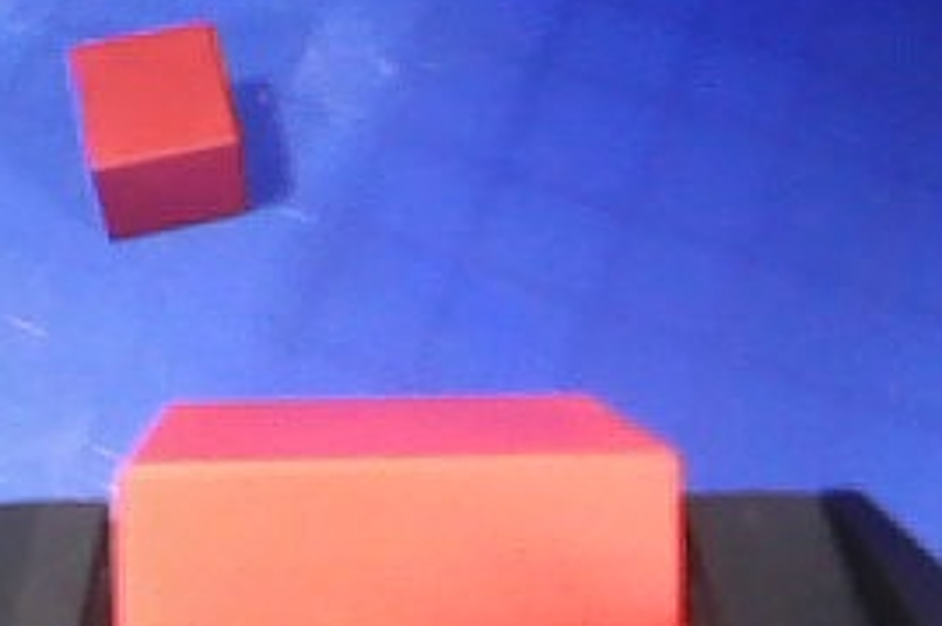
How wide is the red cube at pixel (162, 141) from the gripper's point of view in centimetres?
=> 3 centimeters wide.
Find the distance between the red cube at pixel (162, 141) and the camera. I need it in centimetres.
=> Looks like 40 centimeters.
